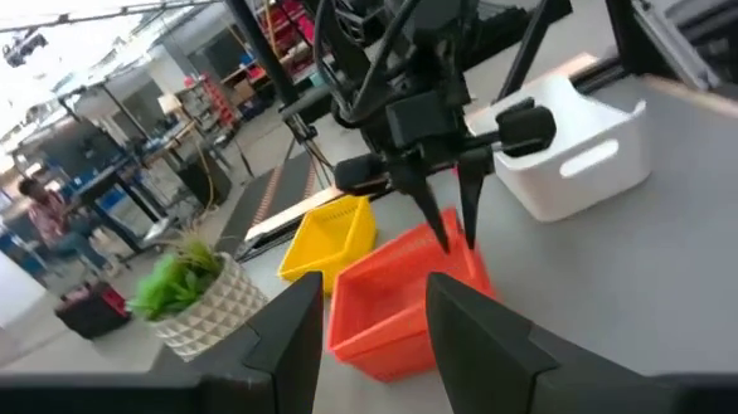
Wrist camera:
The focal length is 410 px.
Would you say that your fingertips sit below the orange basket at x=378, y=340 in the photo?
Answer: No
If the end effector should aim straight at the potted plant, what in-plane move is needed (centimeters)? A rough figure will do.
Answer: 18 centimetres to the left, then 20 centimetres down
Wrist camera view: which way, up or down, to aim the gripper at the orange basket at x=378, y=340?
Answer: Down
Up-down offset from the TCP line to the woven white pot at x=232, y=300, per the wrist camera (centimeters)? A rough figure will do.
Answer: 21 centimetres down
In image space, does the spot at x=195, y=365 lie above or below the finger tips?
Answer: Below
